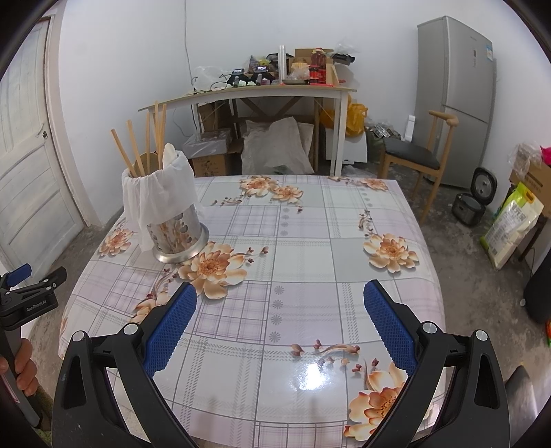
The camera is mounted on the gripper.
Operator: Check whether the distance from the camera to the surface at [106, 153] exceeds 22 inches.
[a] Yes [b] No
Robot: a
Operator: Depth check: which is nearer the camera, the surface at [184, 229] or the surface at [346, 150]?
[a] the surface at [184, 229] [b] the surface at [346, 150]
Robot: a
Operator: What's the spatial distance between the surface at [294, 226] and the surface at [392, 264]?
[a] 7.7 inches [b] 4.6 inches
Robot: a
